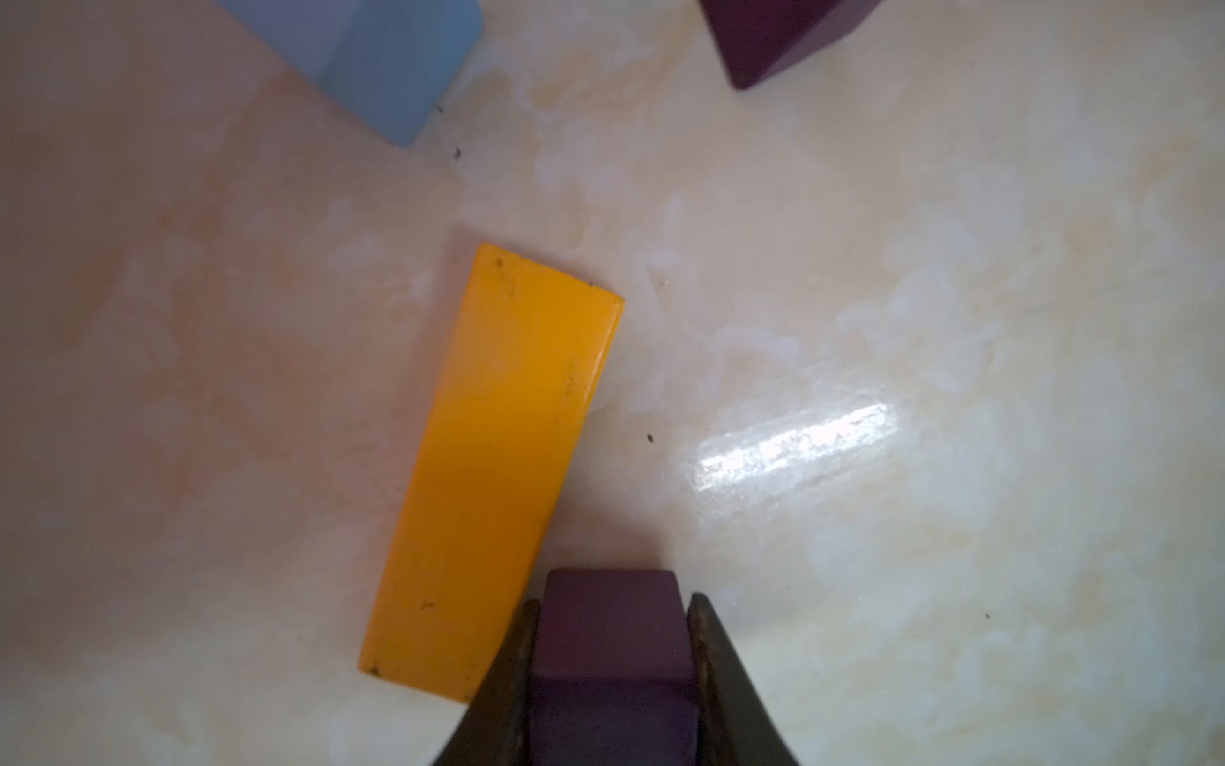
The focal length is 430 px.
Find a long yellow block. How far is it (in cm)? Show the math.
Pixel: (538, 323)
Edges: (424, 689), (553, 269)
Size in the image = √((553 − 424)² + (689 − 269)²) = 439 px
Real size ≈ 8.9 cm
Distance from the camera = focal length × real size ÷ size in the image = 430 × 8.9 ÷ 439 = 8.7 cm
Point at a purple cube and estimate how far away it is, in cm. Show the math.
Pixel: (614, 676)
Edges: (531, 667), (694, 667)
Size in the image = 694 − 531 = 163 px
Real size ≈ 2.8 cm
Distance from the camera = focal length × real size ÷ size in the image = 430 × 2.8 ÷ 163 = 7.4 cm
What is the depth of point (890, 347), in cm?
10.0
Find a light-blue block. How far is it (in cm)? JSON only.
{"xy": [380, 52], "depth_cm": 7.0}
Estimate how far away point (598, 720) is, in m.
0.073
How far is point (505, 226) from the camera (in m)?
0.094
